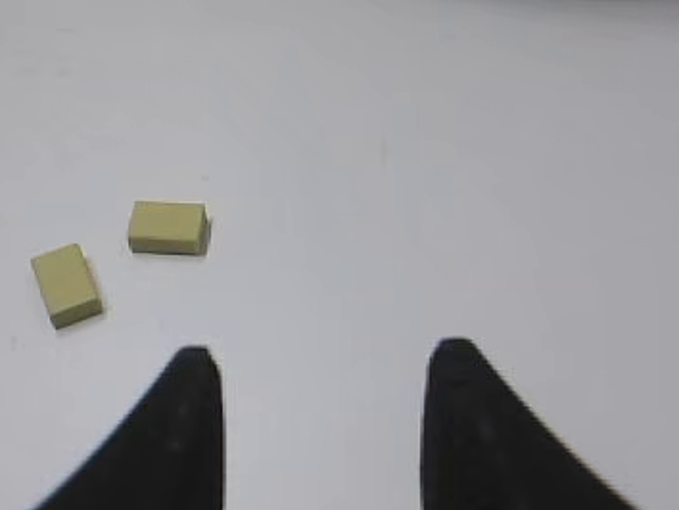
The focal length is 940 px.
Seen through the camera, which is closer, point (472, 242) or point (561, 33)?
point (472, 242)

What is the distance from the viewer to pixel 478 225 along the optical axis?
1.343ft

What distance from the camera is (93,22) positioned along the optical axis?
1.616ft

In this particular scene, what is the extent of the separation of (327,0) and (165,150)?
0.129 metres

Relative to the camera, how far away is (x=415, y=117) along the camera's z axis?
0.447 meters

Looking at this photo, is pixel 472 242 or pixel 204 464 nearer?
pixel 204 464

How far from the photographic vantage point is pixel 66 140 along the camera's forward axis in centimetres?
44.4

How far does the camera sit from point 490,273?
1.295 ft

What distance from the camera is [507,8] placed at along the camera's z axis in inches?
19.36

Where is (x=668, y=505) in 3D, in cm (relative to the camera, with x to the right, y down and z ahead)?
(11.5, 8.8, 33.6)

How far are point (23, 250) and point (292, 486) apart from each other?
0.526ft

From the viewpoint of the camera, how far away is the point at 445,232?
0.407m

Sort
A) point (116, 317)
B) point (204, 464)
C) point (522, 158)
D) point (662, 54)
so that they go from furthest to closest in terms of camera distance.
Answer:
point (662, 54)
point (522, 158)
point (116, 317)
point (204, 464)

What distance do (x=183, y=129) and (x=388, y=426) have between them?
18.0 centimetres

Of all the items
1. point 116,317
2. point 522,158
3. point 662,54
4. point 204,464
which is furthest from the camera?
point 662,54

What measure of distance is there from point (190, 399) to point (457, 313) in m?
0.289

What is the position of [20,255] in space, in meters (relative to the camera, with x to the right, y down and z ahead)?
(-0.138, 0.000, 0.406)

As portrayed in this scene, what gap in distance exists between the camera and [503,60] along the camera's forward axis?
0.469 meters

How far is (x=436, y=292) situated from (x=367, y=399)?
0.057 meters

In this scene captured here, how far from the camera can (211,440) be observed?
0.107 meters

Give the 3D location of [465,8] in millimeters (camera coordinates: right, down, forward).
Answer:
(66, -130, 493)

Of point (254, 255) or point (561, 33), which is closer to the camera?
point (254, 255)

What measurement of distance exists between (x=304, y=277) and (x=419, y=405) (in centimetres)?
7.5
